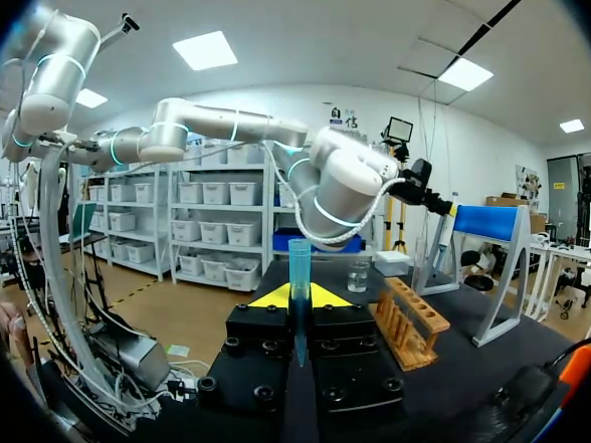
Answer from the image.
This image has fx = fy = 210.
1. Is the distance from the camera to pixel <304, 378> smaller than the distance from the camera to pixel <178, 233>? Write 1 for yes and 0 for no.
1
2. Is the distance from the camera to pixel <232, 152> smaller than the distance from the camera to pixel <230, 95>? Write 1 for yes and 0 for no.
1
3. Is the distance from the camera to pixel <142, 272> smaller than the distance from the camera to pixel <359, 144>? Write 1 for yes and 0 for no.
0
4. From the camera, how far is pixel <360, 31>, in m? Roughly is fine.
1.3
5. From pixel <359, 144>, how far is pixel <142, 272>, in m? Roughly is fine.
3.1
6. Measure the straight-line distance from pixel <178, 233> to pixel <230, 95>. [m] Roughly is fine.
2.0
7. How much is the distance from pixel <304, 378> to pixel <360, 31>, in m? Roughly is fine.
2.4
